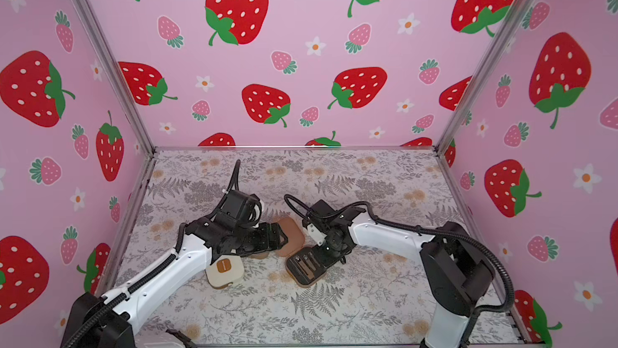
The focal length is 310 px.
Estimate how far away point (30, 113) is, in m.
0.678
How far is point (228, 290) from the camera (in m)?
0.875
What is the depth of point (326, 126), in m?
1.190
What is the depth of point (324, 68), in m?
1.010
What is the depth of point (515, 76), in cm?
89.9
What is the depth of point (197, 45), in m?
0.946
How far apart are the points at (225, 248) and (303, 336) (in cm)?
38.3
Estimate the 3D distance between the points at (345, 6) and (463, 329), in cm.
83.9
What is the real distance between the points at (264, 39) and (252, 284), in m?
0.731
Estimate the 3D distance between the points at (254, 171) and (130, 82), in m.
0.524
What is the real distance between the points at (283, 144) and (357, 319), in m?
0.698
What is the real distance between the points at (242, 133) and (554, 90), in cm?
94.8
